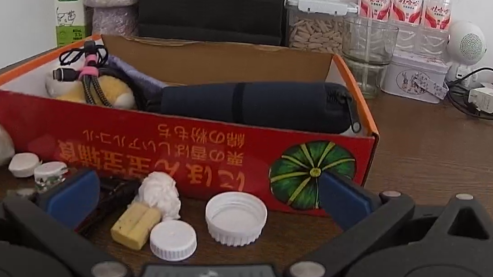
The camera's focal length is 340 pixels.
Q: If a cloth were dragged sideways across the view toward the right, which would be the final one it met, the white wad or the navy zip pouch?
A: The navy zip pouch.
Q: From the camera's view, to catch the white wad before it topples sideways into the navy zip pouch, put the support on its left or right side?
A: Right.
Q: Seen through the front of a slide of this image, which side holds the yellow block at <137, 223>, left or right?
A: Left.
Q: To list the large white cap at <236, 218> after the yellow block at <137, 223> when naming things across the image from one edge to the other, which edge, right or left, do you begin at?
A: Left.
